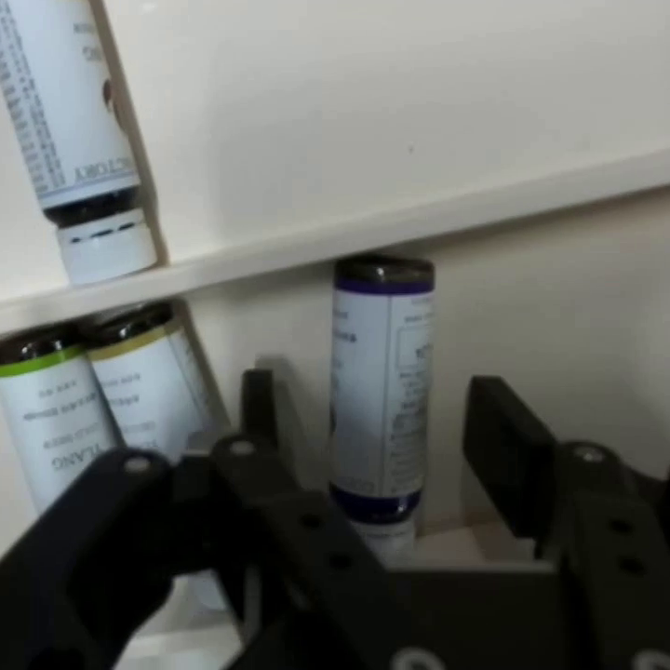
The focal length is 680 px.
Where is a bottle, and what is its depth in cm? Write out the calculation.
Location: (381, 391)
Opposite edges: (330, 405), (428, 409)
Span in pixels = √((428 - 330)² + (409 - 405)²) = 98 px
Real span ≈ 2.4 cm
Depth = focal length × real span / span in pixels = 680 × 2.4 / 98 = 16.7 cm
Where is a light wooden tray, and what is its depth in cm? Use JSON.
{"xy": [303, 244], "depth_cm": 15.4}
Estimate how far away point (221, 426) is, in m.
0.175
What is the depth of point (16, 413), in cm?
16.3
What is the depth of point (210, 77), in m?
0.169
